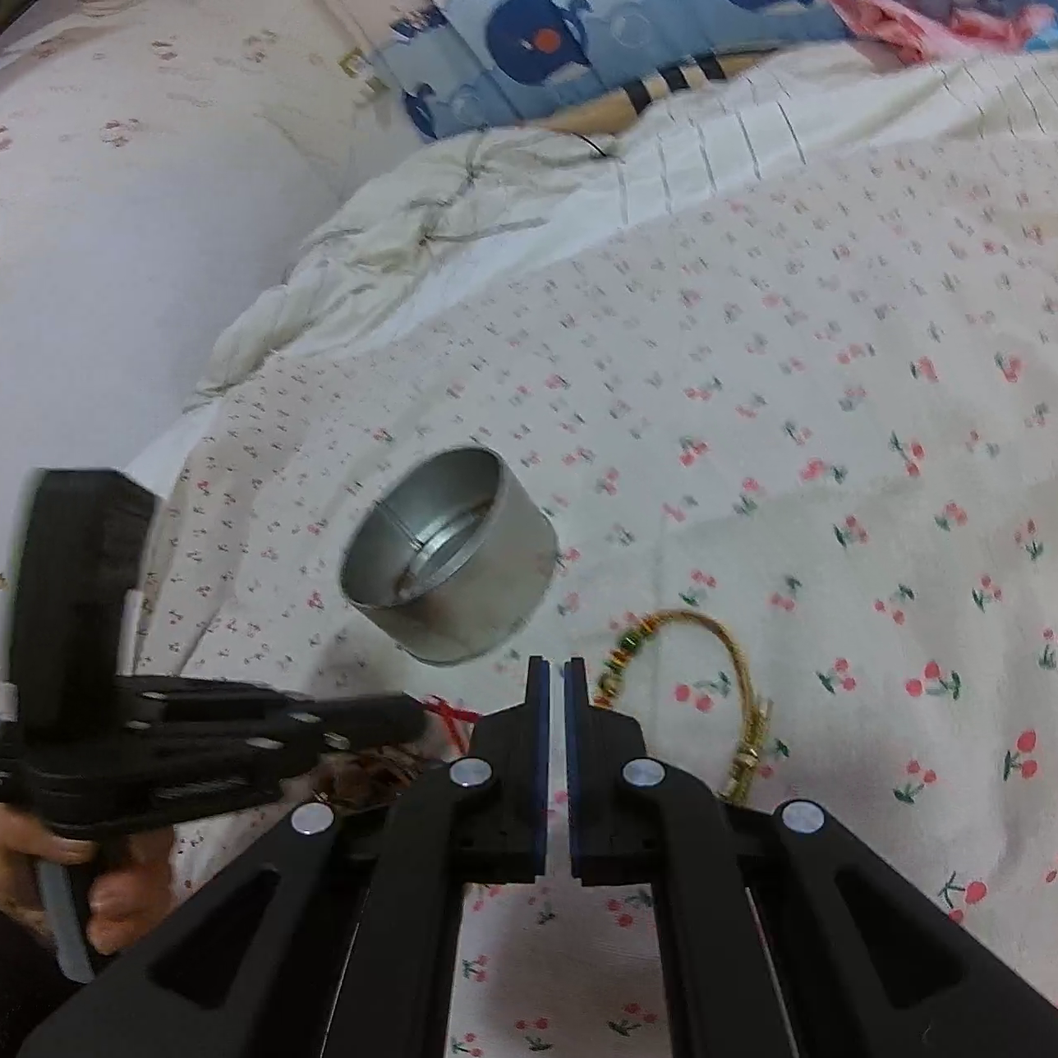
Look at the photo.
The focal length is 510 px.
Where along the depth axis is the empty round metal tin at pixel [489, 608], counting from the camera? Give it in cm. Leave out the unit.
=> 22.8
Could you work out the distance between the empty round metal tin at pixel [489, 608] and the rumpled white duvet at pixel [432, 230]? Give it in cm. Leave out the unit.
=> 79.3
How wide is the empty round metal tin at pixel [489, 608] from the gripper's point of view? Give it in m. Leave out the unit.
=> 0.094
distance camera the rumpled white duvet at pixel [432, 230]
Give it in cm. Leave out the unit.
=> 73.2
